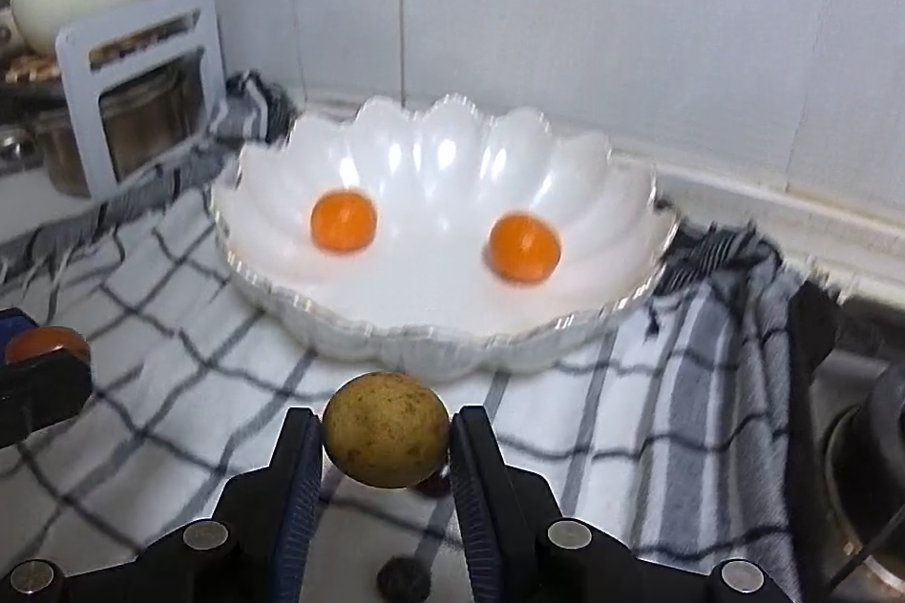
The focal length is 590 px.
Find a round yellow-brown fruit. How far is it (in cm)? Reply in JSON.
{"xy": [387, 442], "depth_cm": 11.5}
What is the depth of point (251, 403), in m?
0.300
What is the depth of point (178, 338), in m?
0.340
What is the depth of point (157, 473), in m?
0.260
